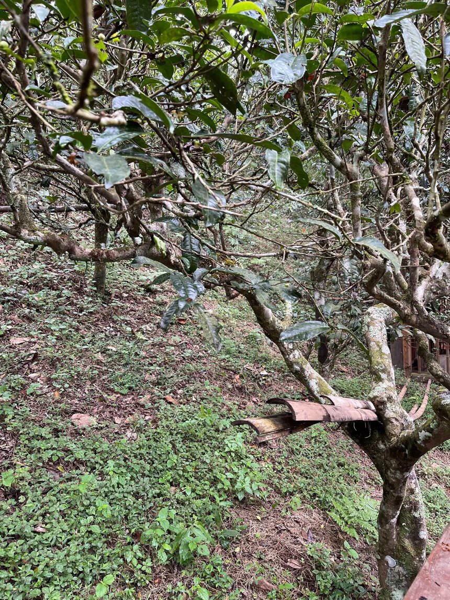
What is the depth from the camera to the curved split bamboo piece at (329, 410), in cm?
122.6
